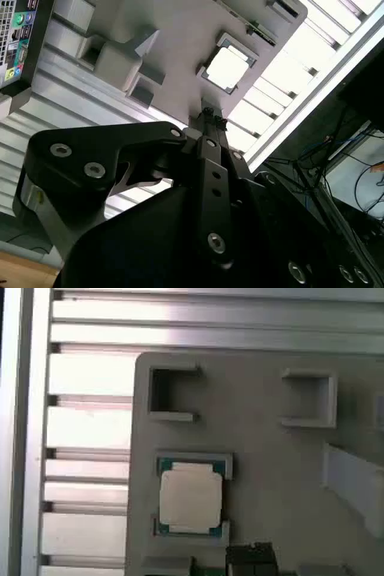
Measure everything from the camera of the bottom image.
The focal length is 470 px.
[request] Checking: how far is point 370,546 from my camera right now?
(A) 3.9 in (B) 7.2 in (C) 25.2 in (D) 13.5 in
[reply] D
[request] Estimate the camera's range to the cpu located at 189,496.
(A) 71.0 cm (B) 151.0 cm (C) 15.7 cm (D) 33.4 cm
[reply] D
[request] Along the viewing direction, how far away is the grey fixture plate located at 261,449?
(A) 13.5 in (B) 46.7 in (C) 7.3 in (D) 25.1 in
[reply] A
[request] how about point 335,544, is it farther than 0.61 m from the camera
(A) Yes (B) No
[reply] B
